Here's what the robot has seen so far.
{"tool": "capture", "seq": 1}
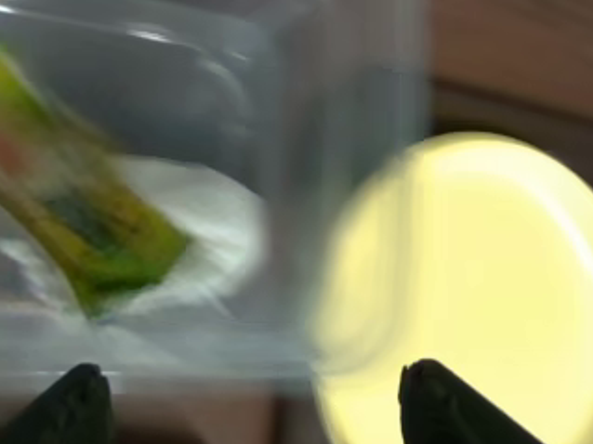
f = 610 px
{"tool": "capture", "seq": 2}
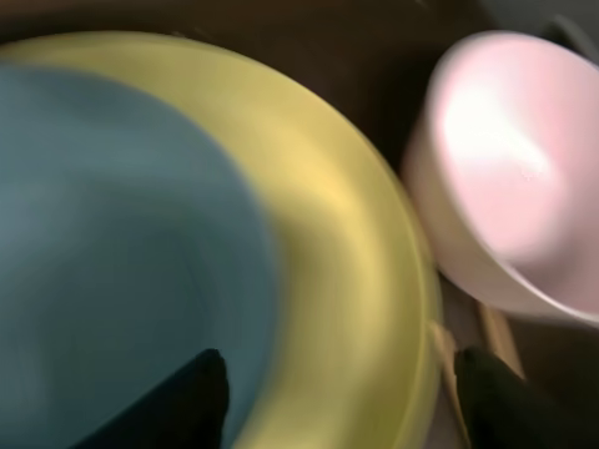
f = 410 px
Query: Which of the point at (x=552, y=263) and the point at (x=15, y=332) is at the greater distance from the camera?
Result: the point at (x=552, y=263)
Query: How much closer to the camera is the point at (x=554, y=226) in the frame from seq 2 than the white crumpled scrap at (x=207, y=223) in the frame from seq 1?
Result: 1.4 inches
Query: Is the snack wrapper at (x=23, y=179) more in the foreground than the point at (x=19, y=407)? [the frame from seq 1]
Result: yes
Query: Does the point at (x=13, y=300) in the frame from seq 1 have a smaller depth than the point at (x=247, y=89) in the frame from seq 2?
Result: no
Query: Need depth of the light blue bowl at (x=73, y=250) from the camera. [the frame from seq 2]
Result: ~5.5 inches
